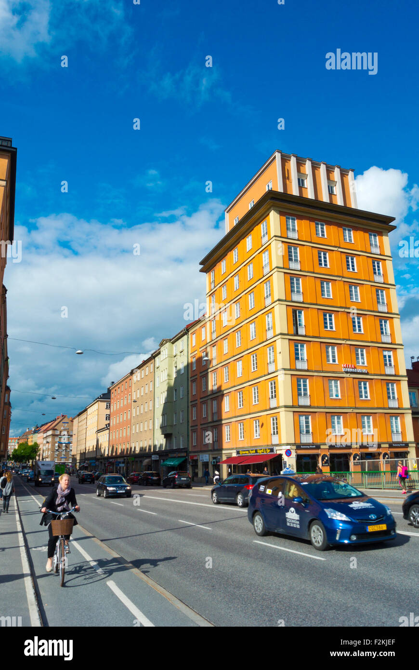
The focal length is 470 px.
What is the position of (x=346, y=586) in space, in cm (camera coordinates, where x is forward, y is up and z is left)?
(670, -355, -193)

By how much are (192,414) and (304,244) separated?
25.4 meters

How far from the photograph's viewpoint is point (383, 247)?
45062 millimetres

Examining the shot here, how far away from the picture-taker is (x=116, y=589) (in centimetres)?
688

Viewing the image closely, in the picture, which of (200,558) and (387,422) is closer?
(200,558)

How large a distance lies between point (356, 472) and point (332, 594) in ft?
72.2

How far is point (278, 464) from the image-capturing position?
36750 millimetres

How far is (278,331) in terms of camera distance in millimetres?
37094

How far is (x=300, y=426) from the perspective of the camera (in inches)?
1401

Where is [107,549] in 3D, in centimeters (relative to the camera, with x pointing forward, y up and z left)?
(1030, -466, 222)

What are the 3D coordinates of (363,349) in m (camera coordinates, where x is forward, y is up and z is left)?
(40.56, -1.25, -13.14)

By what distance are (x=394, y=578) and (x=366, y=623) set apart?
7.52 ft

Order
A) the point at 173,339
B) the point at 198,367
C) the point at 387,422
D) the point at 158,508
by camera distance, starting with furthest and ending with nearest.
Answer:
the point at 173,339 > the point at 198,367 > the point at 387,422 > the point at 158,508

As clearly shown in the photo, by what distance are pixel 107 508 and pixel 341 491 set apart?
1440cm

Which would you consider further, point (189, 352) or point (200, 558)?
point (189, 352)

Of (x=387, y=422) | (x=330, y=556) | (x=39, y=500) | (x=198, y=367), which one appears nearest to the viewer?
(x=330, y=556)

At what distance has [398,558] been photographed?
8469 mm

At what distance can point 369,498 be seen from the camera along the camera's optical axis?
32.7ft

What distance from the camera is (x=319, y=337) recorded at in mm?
38438

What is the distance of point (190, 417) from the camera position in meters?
56.5

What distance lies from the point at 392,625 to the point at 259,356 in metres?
35.4

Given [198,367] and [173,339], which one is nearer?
[198,367]

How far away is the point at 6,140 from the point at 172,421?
37.4m
